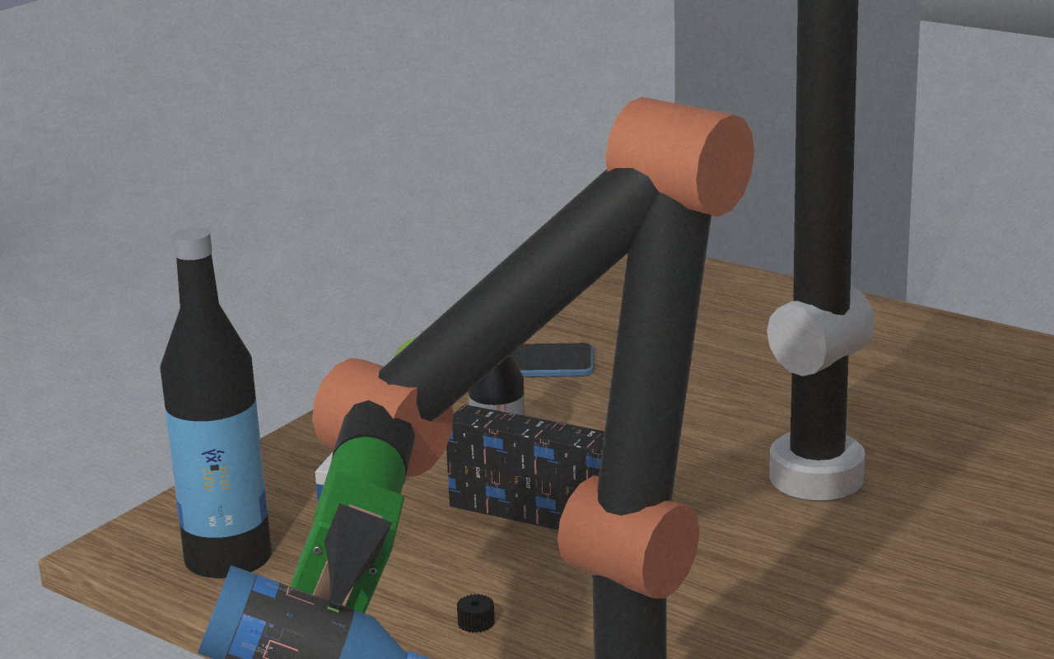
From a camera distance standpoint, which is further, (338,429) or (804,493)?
(804,493)

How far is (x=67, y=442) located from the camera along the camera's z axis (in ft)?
11.722

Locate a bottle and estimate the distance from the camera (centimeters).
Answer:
[212, 424], 155.0 centimeters

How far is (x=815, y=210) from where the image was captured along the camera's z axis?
1600 millimetres

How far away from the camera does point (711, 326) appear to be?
2.062 meters

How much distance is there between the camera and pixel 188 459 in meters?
1.566

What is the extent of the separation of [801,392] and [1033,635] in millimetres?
308

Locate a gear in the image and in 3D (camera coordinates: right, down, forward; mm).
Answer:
(475,613), at (-41, 228, 1509)

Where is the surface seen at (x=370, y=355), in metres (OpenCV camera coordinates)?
(-0.324, 0.054, 3.894)

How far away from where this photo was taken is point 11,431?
362.7 centimetres

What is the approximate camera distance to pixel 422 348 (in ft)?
4.151

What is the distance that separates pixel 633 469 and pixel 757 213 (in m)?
2.360

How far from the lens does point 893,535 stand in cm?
163.5

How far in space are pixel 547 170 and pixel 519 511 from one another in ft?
10.888

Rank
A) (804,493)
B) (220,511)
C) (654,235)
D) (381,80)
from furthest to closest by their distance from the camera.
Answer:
(381,80) → (804,493) → (220,511) → (654,235)

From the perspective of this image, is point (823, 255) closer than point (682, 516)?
No

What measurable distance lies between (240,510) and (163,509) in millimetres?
163

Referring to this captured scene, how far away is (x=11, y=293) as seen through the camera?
427.7 centimetres

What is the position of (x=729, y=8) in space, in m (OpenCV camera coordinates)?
(0.372, -0.588, 3.440)
